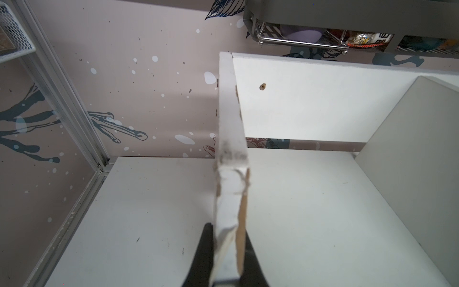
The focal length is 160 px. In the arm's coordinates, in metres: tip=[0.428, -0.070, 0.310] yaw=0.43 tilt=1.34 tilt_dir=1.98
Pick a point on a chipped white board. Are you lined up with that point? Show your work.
Chipped white board: pixel (321, 100)
Going straight down, the gripper lands at: (227, 231)
Gap right in the picture ≈ 0.089 m
Gap up in the picture ≈ 0.102 m
Picture right, in the arm's axes = (cos(yaw), sin(yaw)) = (cos(0.43), sin(0.43)) = (0.909, 0.417)
Picture up, in the arm's axes = (-sin(yaw), cos(yaw)) = (-0.417, 0.909)
Move = gap right · picture right + gap up · picture up = 0.089 · (0.909, 0.417) + 0.102 · (-0.417, 0.909) = (0.038, 0.130) m
New position = tip + move = (0.428, -0.070) + (0.038, 0.130) = (0.466, 0.060) m
Distance to move = √(0.038² + 0.130²) = 0.135 m
Lined up (within 0.02 m)? 0.135 ≥ 0.02, so no
